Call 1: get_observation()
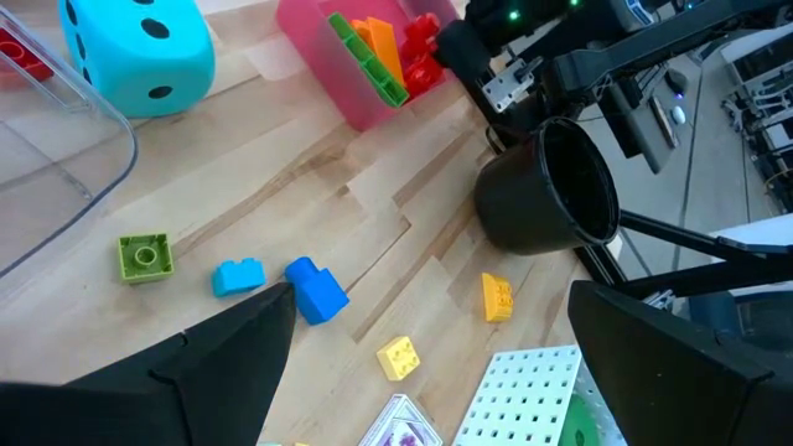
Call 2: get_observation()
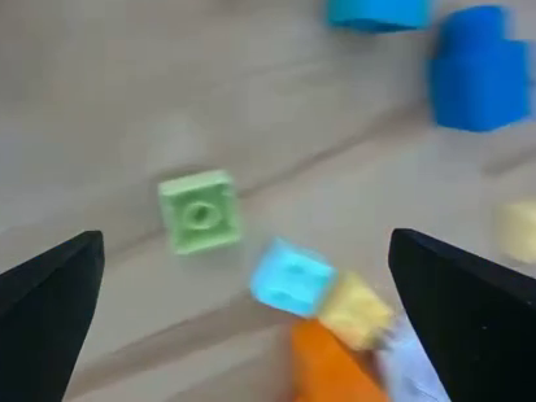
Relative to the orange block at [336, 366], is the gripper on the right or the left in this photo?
left
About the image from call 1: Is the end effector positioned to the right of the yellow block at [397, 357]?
yes
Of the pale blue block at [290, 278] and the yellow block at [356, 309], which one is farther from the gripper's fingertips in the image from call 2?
yellow block
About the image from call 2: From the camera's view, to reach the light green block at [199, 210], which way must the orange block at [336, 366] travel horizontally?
left
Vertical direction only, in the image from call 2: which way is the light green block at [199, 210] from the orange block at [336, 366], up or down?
up
